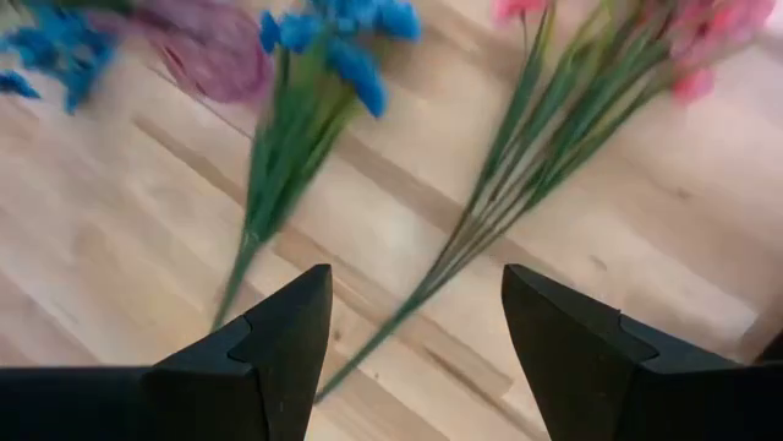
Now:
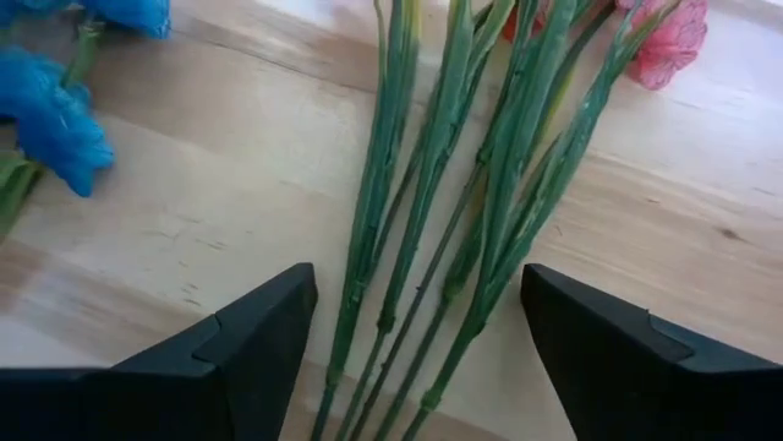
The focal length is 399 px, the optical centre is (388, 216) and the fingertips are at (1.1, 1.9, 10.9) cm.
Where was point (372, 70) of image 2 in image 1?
[516, 66]
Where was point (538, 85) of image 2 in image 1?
[594, 107]
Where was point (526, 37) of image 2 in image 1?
[605, 70]
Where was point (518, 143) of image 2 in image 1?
[573, 136]
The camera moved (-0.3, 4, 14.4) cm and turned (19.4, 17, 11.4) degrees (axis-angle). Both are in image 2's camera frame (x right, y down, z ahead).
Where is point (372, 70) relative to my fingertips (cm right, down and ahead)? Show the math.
In image 1: (516, 66)
Lens distortion: small
Without the rotation = (516, 66) rotated by (-19.4, -17, -11.4) degrees = (373, 202)
Parallax in y = 202 − 70 = 132 px
Pixels from centre = 202 − 216 = -14 px
Depth = (focal length × move down − pixels from centre × move ahead) / parallax = (399 × 4 − (-14) × 14.4) / 132 = (1596 − (-201.6)) / 132 = 1797.6 / 132 = 13.6 cm
Right of the camera = (x − centre x) × depth / focal length = (372 − 388) × 13.6 / 399 = -0.5 cm
Down from the camera = (y − centre y) × depth / focal length = (70 − 216) × 13.6 / 399 = -5.0 cm
From the fingertips = (right, down, depth) − fingertips = (-0.5, -5.0, 13.6) − (1.1, 1.9, 10.9) = (-1.6, -6.9, 2.7) cm
Would the fingertips close on that exact spot? no
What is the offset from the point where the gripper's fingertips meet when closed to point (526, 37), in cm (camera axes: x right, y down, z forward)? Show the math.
In image 1: (605, 70)
Lens distortion: small
Without the rotation = (605, 70) rotated by (-19.4, -17, -11.4) degrees = (445, 195)
Parallax in y = 195 − 37 = 158 px
Pixels from centre = 195 − 216 = -21 px
Depth = (focal length × move down − pixels from centre × move ahead) / parallax = (399 × 4 − (-21) × 14.4) / 158 = (1596 − (-302.4)) / 158 = 1898.4 / 158 = 12.0 cm
Right of the camera = (x − centre x) × depth / focal length = (526 − 388) × 12.0 / 399 = 4.2 cm
Down from the camera = (y − centre y) × depth / focal length = (37 − 216) × 12.0 / 399 = -5.4 cm
From the fingertips = (right, down, depth) − fingertips = (4.2, -5.4, 12.0) − (1.1, 1.9, 10.9) = (3.1, -7.3, 1.1) cm
Would the fingertips close on that exact spot? no
